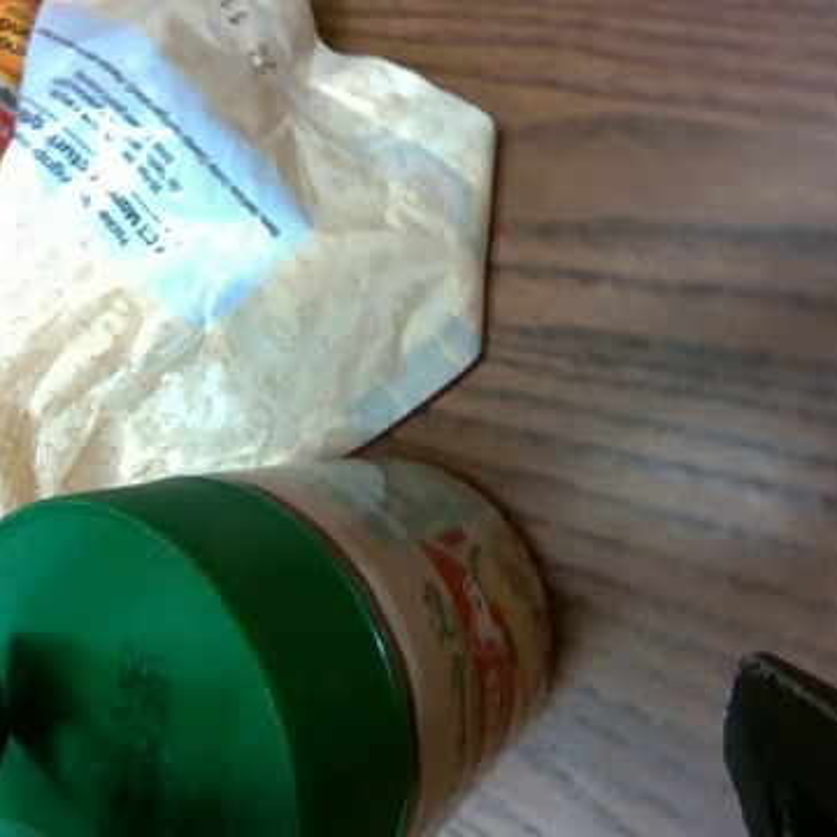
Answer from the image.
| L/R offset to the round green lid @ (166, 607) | 2.2 cm left. |
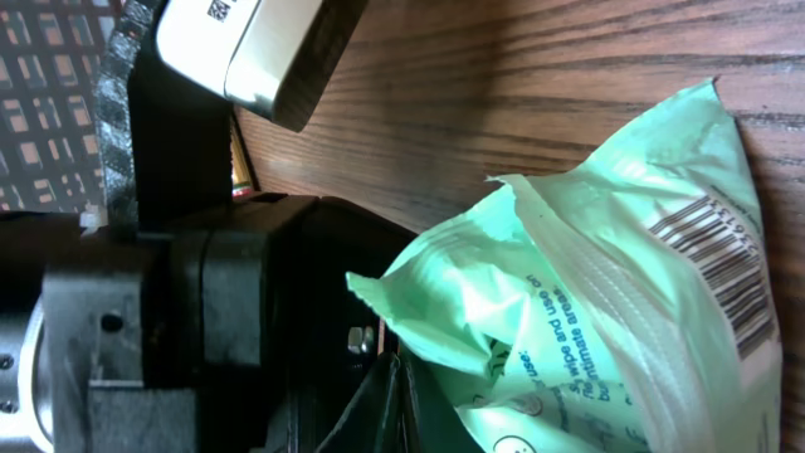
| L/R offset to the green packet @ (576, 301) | 3.1 cm right. |
